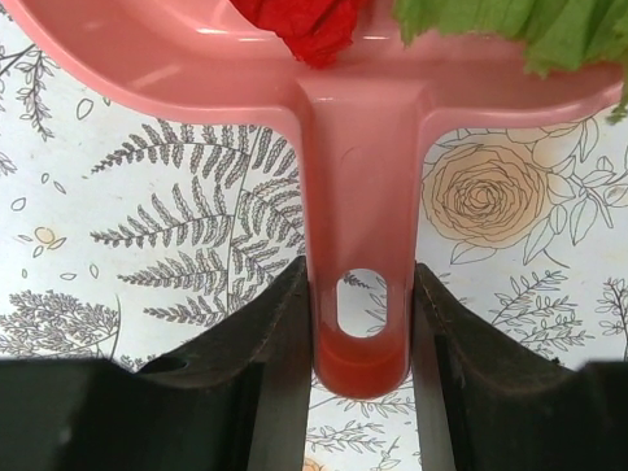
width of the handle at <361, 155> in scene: 2.7 centimetres
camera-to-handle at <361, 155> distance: 11.6 centimetres
